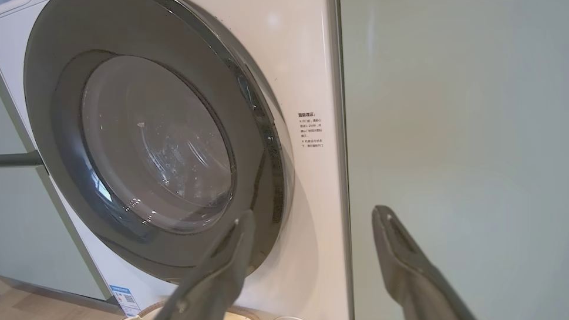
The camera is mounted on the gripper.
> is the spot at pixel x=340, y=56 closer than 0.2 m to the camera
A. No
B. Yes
A
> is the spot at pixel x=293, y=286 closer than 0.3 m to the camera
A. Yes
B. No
B
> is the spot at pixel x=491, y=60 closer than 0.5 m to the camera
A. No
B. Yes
B
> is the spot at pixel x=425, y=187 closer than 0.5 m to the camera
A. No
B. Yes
B
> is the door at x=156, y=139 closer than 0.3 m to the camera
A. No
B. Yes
A
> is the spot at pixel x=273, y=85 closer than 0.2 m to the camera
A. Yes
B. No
B
